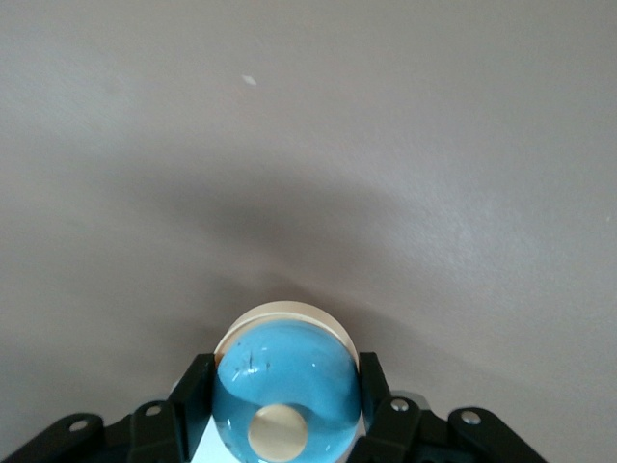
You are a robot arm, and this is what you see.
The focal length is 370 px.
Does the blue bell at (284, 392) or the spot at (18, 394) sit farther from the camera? The spot at (18, 394) is further.
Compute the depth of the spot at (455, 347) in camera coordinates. 0.204 m from the camera.
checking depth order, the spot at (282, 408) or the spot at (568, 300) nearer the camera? The closer one is the spot at (282, 408).
